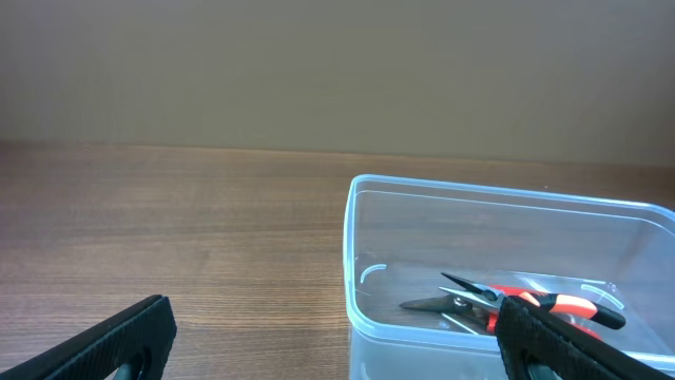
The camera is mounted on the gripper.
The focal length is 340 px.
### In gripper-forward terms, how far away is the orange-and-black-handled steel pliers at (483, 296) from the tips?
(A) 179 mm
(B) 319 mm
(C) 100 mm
A

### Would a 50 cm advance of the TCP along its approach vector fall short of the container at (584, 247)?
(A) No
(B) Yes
A

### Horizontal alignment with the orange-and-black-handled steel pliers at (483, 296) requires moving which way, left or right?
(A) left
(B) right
B

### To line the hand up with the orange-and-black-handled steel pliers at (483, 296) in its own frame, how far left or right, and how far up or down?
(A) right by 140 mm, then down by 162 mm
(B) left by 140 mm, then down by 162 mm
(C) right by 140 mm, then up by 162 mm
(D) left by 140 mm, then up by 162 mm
A

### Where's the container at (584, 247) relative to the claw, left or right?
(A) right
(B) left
A

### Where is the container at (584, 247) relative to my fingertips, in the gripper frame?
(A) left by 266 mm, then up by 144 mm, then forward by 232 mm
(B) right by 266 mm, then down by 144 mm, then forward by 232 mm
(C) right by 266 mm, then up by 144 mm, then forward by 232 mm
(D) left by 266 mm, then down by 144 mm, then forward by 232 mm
B

